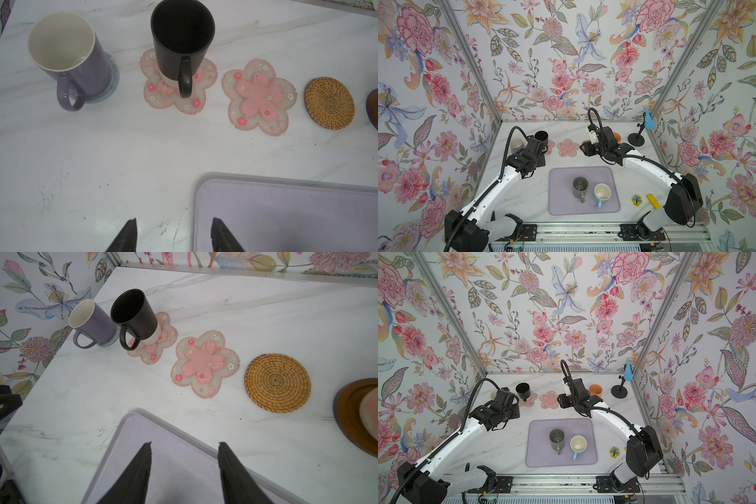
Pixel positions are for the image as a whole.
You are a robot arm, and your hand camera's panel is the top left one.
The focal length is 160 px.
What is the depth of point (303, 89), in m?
0.327
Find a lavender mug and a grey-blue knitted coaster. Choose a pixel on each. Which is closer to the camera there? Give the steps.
Lavender mug: pixel (87, 66), depth ≈ 21.6 cm
Grey-blue knitted coaster: pixel (111, 83), depth ≈ 29.5 cm
Compare the depths: 21.6 < 29.5
Closer: lavender mug
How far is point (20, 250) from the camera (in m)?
0.238
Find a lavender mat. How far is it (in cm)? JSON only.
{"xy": [294, 221], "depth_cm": 27.3}
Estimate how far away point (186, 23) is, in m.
0.249
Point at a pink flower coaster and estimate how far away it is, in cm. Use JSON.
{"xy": [154, 97], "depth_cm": 30.1}
